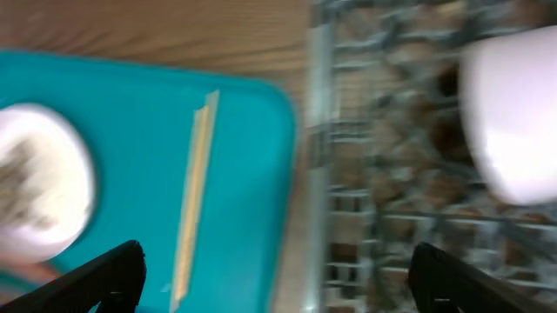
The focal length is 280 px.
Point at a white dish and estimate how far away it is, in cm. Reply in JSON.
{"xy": [513, 114], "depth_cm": 15.0}
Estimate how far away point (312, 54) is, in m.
0.29
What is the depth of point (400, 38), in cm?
25.6
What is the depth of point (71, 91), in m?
0.34
